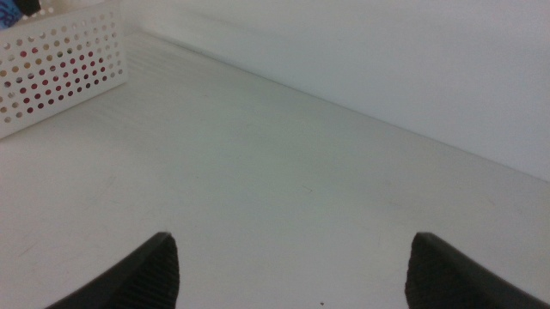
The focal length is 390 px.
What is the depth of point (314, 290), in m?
0.400
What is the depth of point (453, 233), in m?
0.471
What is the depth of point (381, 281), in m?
0.412
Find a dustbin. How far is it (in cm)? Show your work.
Position in the image: (59, 59)
Endpoints: (42, 18), (71, 105)
Size in the image = sqrt((71 - 42)^2 + (105 - 18)^2) = 92 px
True size: about 14.1 cm
Distance = focal length * true size / size in the image = 390 * 14.1 / 92 = 59.8 cm
